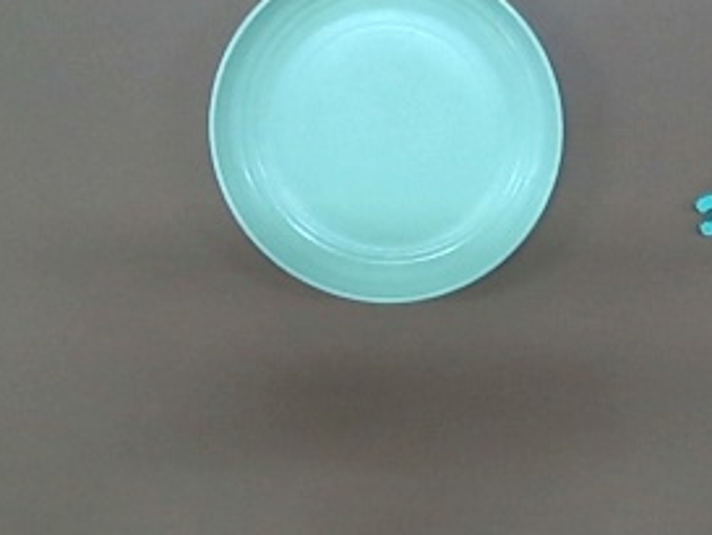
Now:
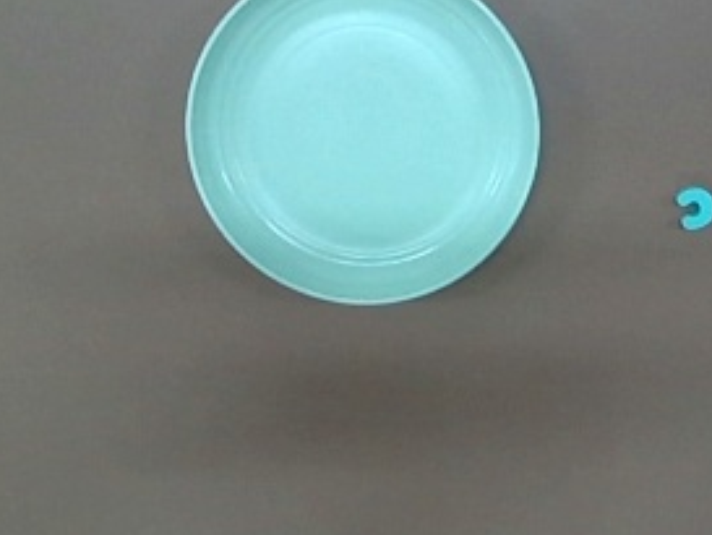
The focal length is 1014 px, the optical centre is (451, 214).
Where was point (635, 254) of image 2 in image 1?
[652, 259]
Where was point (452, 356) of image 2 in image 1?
[468, 356]
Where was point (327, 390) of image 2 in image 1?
[341, 387]
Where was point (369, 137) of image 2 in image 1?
[391, 135]
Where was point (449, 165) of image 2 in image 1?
[471, 166]
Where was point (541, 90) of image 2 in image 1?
[564, 92]
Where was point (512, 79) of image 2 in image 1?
[536, 81]
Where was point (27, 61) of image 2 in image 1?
[51, 51]
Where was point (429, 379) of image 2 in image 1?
[443, 379]
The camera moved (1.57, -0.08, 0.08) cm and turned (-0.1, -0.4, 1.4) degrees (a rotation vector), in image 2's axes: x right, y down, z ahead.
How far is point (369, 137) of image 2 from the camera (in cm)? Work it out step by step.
In image 1: (391, 135)
Lens distortion: small
Without the rotation = (391, 135) rotated by (0.1, 0.4, -1.4) degrees = (396, 135)
Disparity in x = 396 - 369 = 27 px
Pixels from centre = 396 - 451 = -55 px
Depth = (focal length × move right - pixels from centre × move ahead) / disparity = (1014 × 1.57 - (-55) × 0.08) / 27 = (1591.98 - (-4.4)) / 27 = 1596.38 / 27 = 59.1 cm
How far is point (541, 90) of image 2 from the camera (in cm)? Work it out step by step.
In image 1: (564, 92)
Lens distortion: small
Without the rotation = (564, 92) rotated by (0.1, 0.4, -1.4) degrees = (568, 87)
Disparity in x = 568 - 541 = 27 px
Pixels from centre = 568 - 451 = 117 px
Depth = (focal length × move right - pixels from centre × move ahead) / disparity = (1014 × 1.57 - 117 × 0.08) / 27 = (1591.98 - 9.36) / 27 = 1582.62 / 27 = 58.6 cm
